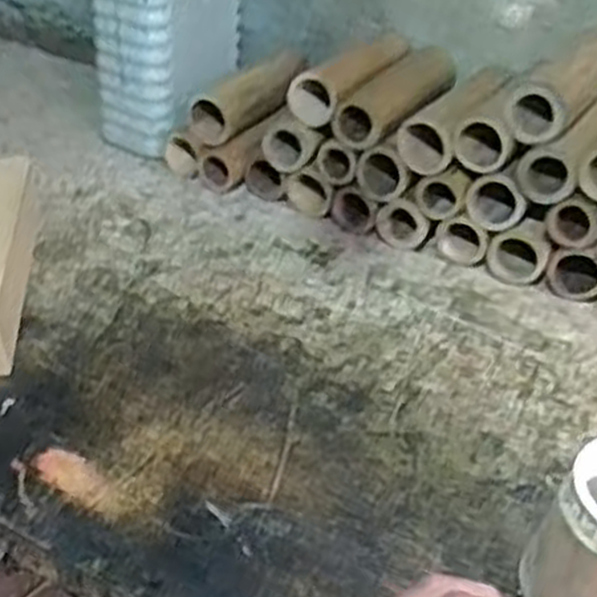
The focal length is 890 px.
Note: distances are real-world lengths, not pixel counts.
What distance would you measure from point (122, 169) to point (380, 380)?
455 millimetres

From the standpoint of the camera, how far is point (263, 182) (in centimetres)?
103.4

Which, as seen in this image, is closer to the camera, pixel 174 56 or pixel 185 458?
pixel 185 458

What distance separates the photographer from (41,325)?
849 mm

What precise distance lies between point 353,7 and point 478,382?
50.6 centimetres

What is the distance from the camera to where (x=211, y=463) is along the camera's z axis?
72.0cm

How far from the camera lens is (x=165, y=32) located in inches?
40.00

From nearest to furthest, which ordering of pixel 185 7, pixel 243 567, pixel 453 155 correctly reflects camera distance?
pixel 243 567
pixel 453 155
pixel 185 7

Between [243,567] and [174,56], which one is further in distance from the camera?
[174,56]

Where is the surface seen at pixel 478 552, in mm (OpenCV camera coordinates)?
(134, 189, 659)

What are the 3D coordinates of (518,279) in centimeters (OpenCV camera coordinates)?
(21.9, -1.7, 93.3)

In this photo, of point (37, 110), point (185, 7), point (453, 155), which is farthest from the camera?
point (37, 110)

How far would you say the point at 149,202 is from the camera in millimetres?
1029

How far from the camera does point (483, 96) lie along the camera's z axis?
2.964 ft

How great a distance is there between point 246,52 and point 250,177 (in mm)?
212

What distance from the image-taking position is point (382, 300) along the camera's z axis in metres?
0.90

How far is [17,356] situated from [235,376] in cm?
20.5

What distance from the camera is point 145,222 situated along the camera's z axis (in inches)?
39.20

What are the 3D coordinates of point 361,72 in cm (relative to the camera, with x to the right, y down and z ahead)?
(6.2, -22.8, 96.3)

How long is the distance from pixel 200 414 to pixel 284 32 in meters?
0.57

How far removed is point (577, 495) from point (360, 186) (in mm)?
479

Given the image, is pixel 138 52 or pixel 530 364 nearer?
pixel 530 364

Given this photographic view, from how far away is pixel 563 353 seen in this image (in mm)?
852
